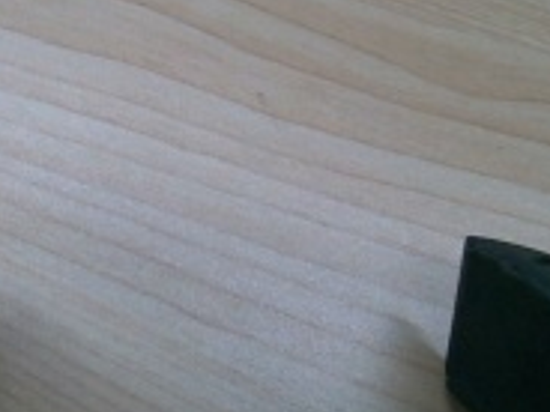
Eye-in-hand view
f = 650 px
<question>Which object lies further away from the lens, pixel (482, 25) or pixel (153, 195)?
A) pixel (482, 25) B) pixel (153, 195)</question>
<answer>A</answer>
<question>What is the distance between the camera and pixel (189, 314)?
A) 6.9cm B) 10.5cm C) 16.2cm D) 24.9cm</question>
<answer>B</answer>
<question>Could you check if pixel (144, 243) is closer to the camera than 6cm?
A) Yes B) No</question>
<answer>B</answer>
